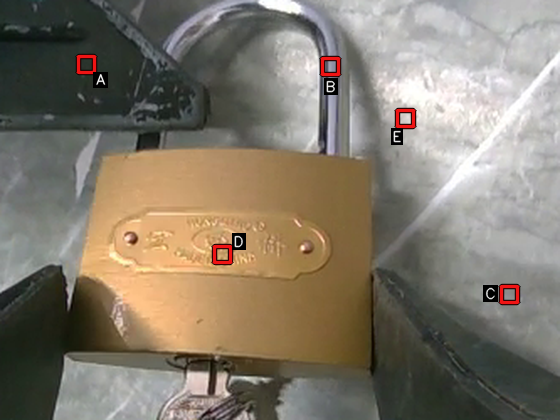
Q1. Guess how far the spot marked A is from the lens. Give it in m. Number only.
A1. 0.161

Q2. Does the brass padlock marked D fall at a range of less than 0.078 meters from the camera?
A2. no

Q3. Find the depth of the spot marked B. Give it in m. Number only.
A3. 0.180

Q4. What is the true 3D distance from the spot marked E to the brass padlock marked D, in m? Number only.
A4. 0.069

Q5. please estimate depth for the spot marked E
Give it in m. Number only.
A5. 0.179

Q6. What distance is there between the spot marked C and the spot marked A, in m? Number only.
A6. 0.119

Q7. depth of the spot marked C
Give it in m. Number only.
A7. 0.165

